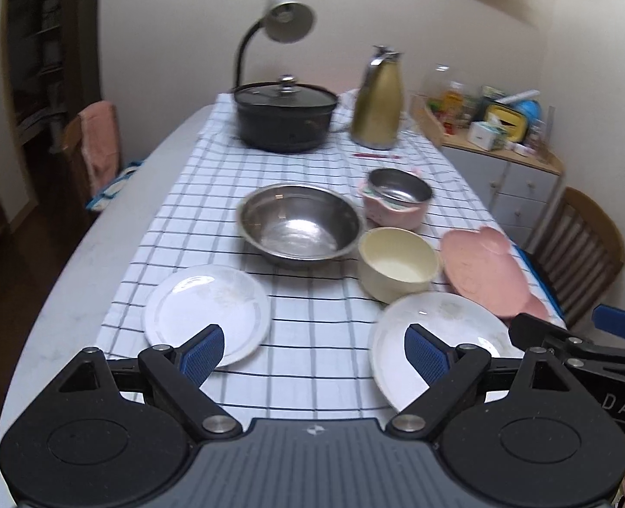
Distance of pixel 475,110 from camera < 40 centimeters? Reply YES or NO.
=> NO
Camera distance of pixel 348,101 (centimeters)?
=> Around 95.5 centimeters
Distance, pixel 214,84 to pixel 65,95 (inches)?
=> Around 78.6 inches
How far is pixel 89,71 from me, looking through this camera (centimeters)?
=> Around 174.7 centimeters
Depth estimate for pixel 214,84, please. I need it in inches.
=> Around 40.8 inches
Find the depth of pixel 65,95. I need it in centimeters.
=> Around 184.6 centimeters
